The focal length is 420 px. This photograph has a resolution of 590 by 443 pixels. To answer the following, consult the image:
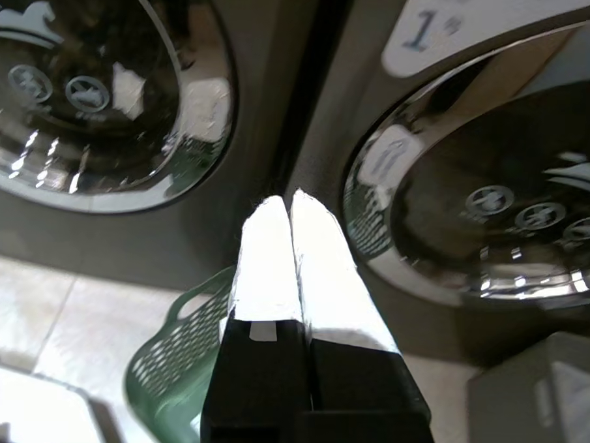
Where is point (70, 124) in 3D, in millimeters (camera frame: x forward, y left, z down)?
(590, 332, -143)

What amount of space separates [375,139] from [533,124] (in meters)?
0.169

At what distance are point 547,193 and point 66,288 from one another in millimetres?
945

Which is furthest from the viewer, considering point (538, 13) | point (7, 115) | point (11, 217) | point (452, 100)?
point (11, 217)

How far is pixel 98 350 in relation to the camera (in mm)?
875

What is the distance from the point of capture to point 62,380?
0.824 metres

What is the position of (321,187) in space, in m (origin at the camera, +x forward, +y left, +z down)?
(0.625, -0.036, -0.050)

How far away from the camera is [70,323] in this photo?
890mm

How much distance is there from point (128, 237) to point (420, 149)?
561 mm

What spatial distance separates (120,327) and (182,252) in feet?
0.829

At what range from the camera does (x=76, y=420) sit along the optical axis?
79.1 centimetres

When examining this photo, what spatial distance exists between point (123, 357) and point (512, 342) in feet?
2.702

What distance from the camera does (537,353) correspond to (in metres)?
0.834

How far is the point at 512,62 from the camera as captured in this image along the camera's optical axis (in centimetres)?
42.7

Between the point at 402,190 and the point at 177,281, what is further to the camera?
the point at 177,281

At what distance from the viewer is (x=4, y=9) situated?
1.491ft

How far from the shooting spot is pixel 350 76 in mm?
476

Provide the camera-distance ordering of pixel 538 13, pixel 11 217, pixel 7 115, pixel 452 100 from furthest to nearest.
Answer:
1. pixel 11 217
2. pixel 7 115
3. pixel 452 100
4. pixel 538 13

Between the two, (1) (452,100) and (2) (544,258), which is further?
(2) (544,258)

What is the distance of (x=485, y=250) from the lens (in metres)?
0.683

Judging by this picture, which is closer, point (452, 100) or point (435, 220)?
point (452, 100)

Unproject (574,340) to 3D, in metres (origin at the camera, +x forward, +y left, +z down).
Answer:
(0.834, -0.517, 0.223)

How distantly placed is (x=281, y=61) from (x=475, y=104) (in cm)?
22.0
